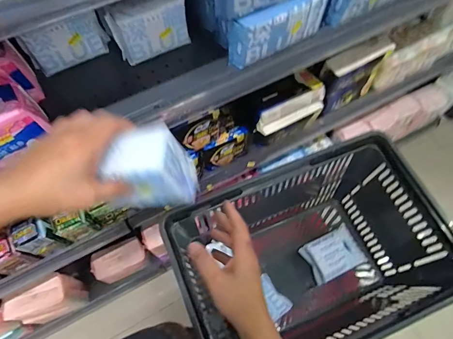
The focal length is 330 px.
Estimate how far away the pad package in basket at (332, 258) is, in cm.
74.9
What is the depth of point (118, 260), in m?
0.969
